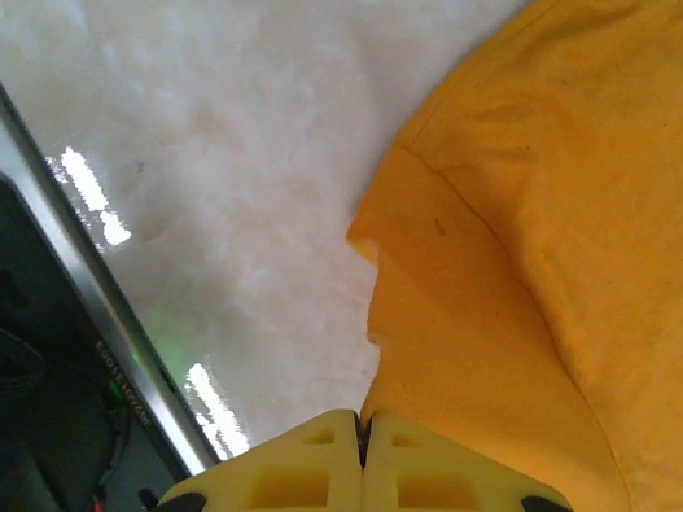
The spot at pixel (390, 104): how much farther than the spot at pixel (329, 425)? A rough figure will do. Answer in a sentence.
Answer:
The spot at pixel (390, 104) is farther by 13 centimetres.
From where this photo was taken, how far away is the spot at pixel (188, 267)? A rough figure will do. Tell me briefly.
Answer:
Close to 22 centimetres.
Is the spot at pixel (372, 490) or the spot at pixel (437, 252) the nearer one? Answer in a sentence.
Answer:
The closer one is the spot at pixel (372, 490).
Could you estimate how far the spot at pixel (307, 217) is from the camera? A rough figure will do. Answer in a sentence.
Answer:
I'd estimate 22 centimetres.
